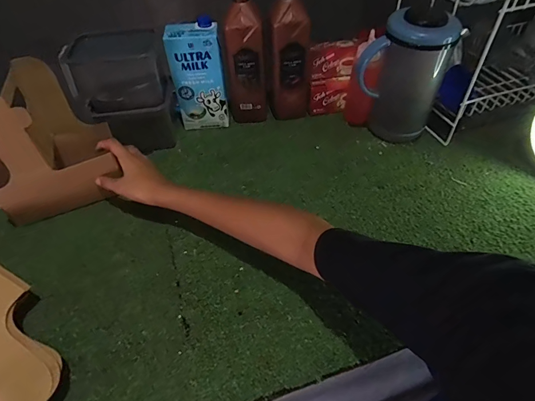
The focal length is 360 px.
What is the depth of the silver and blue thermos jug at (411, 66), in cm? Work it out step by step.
Opposite edges: (435, 7), (376, 136)
True size ≈ 26.7 cm
Apparent size = √((435 - 376)² + (136 - 7)²) = 142 px
Distance from the camera = focal length · true size / apparent size = 360 · 26.7 / 142 = 67.7 cm
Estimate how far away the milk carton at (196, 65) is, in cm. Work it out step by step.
Opposite edges: (188, 22), (202, 128)
True size ≈ 21.2 cm
Apparent size = √((202 - 188)² + (128 - 22)²) = 107 px
Distance from the camera = focal length · true size / apparent size = 360 · 21.2 / 107 = 71.3 cm
